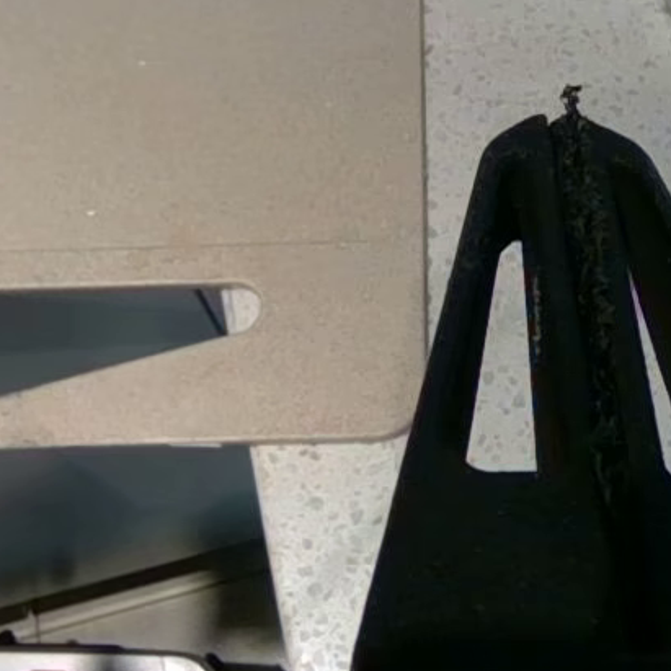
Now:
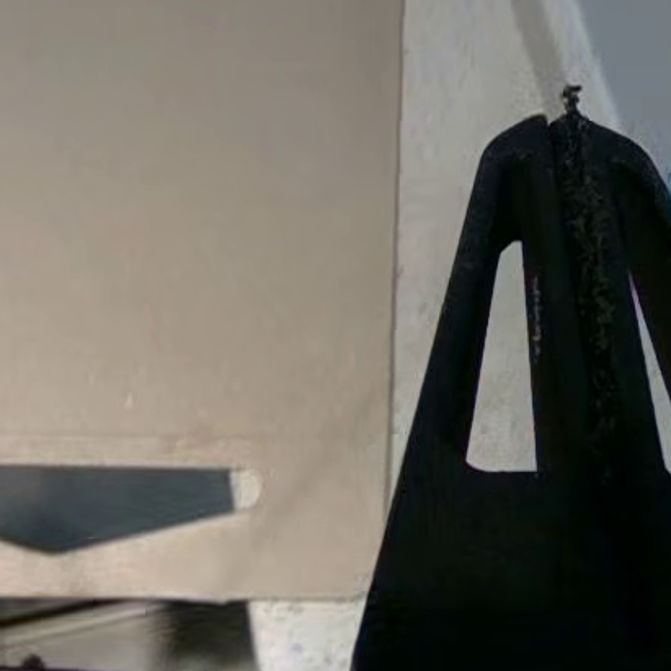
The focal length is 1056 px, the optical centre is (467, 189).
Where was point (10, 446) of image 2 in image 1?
out of view
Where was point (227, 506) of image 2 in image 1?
[218, 333]
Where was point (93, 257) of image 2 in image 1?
[44, 50]
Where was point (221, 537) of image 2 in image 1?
[209, 369]
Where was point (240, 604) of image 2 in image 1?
[241, 452]
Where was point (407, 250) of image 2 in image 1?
[434, 25]
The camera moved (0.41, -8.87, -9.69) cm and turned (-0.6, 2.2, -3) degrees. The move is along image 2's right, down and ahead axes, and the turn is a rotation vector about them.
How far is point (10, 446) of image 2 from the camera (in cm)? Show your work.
Same point in image 1: out of view, so can't triangulate
Estimated depth ≈ 41.4 cm
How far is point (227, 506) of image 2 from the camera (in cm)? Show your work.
Same point in image 1: (218, 333)
Lens distortion: small
Without the rotation = (218, 333) rotated by (0.6, -2.2, 3) degrees = (168, 309)
Parallax in y = 309 − 506 = -197 px
Pixels from centre = 309 − 189 = 120 px
Depth = (focal length × move down − pixels from centre × move ahead) ÷ parallax = (1056 × (-8.87) − 120 × (-9.69)) ÷ (-197) = (-9366.72 − (-1162.8)) ÷ (-197) = -8203.92 ÷ (-197) = 41.6 cm
